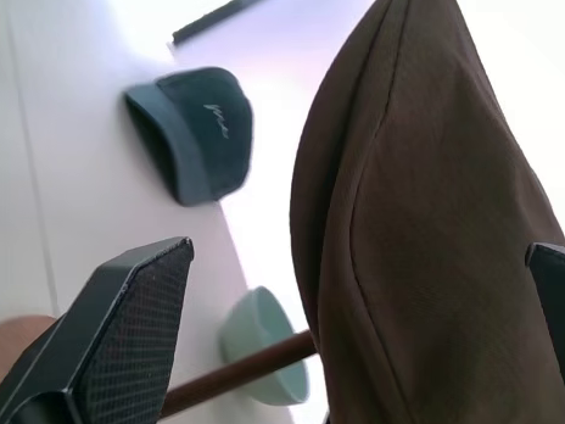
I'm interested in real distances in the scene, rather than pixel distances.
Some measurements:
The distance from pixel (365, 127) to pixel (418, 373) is 6 cm.
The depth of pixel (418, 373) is 11 cm.
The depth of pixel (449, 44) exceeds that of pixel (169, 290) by 3 cm.
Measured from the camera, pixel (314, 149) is 11 cm away.
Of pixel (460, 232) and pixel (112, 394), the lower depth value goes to pixel (112, 394).
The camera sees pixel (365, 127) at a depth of 11 cm.
